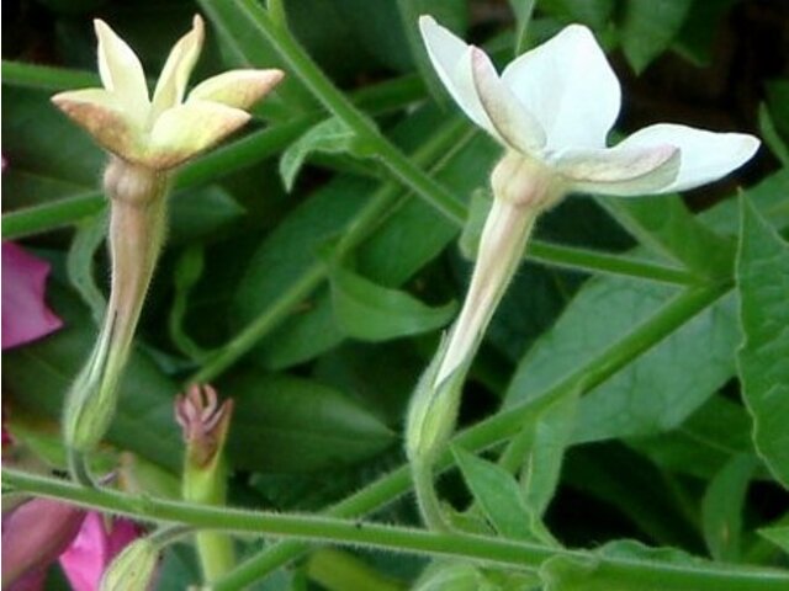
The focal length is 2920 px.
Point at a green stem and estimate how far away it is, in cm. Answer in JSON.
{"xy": [497, 426], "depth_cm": 51.9}
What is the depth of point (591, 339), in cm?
55.7
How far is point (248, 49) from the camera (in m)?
0.535
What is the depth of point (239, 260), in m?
0.614
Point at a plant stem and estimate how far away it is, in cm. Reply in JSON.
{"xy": [318, 269], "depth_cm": 58.6}
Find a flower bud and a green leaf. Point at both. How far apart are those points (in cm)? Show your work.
Flower bud: pixel (207, 469), depth ≈ 50.9 cm
Green leaf: pixel (640, 378), depth ≈ 54.9 cm
Offset across the image ≈ 8.0 cm
Depth offset = 54.9 − 50.9 = 4.0 cm
Straight-line distance = √(offset across the image² + depth offset²) = √(8.0² + 4.0²) = 8.9 cm
